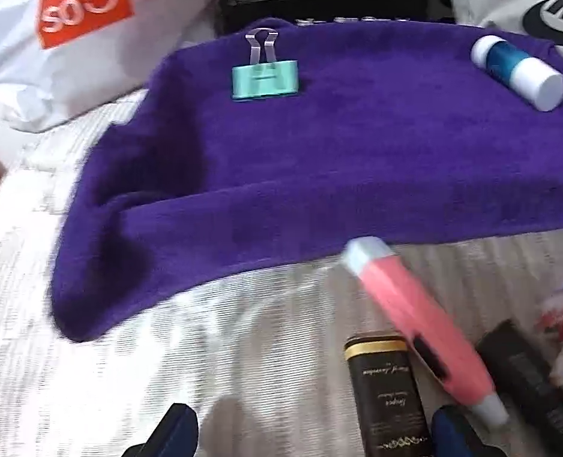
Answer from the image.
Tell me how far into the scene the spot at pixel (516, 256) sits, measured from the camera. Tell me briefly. Looking through the camera, the spot at pixel (516, 256) is about 14.4 cm away.
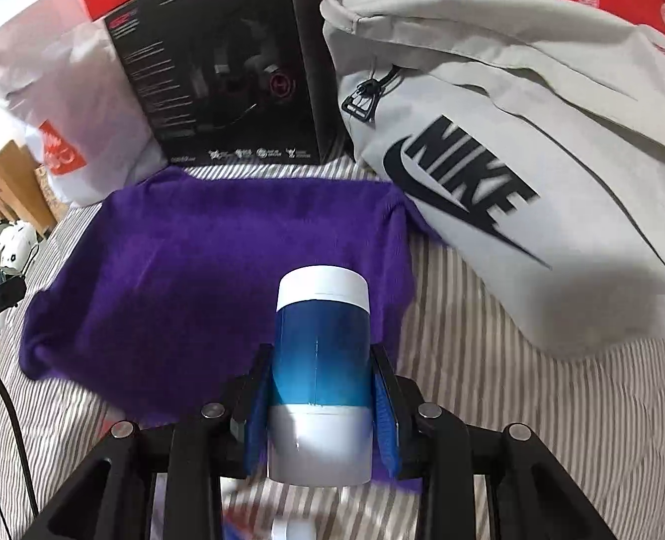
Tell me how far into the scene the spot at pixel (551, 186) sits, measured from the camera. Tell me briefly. Looking through the camera, the spot at pixel (551, 186) is about 12.4 cm away.
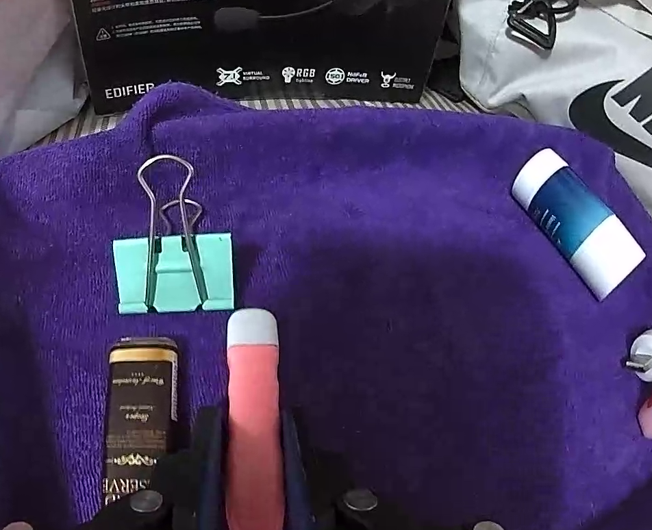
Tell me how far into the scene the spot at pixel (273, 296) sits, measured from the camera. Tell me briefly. Looking through the camera, the spot at pixel (273, 296) is about 15.1 cm away.
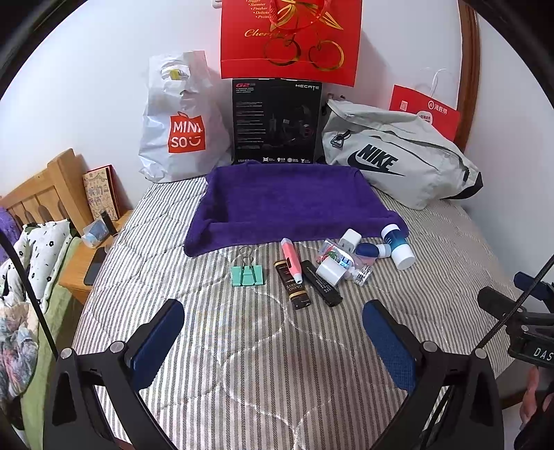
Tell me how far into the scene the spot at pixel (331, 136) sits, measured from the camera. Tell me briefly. Looking through the camera, the spot at pixel (331, 136) is about 49.0 cm away.
